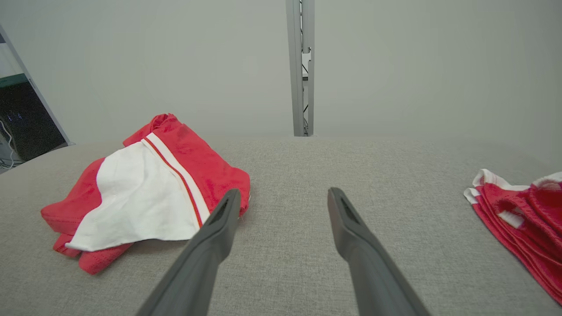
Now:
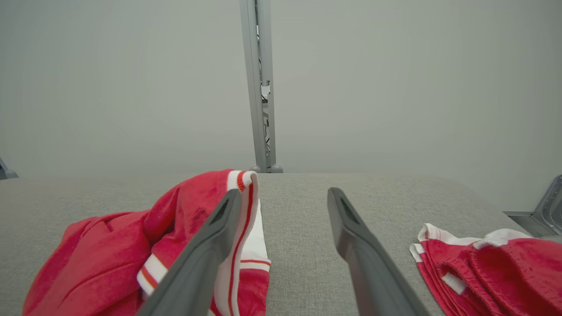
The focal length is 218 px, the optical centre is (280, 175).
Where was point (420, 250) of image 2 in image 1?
[476, 193]
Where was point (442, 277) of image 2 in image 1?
[499, 214]
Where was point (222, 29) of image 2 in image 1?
out of view
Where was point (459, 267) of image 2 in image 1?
[518, 202]
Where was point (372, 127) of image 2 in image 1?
[416, 94]
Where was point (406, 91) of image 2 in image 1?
[454, 55]
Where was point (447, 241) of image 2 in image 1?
[502, 186]
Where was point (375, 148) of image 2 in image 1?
[417, 116]
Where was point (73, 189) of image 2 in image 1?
hidden
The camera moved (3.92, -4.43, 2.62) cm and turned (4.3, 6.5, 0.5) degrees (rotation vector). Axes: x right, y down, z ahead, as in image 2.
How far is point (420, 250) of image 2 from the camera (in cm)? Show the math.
Same point in image 1: (476, 193)
Lens distortion: small
Corrected for the turn = (476, 193) rotated by (-4.3, -6.5, -0.5) degrees = (437, 206)
Disparity in y = 206 − 250 = -44 px
Pixels from centre = 206 − 175 = 31 px
Depth = (focal length × move down − pixels from centre × move ahead) / disparity = (218 × (-4.43) − 31 × 2.62) / (-44) = (-965.74 − 81.22) / (-44) = -1046.96 / (-44) = 23.8 cm
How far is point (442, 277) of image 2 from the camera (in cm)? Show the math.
Same point in image 1: (499, 214)
Lens distortion: too large to triangulate
Depth ≈ 20.2 cm
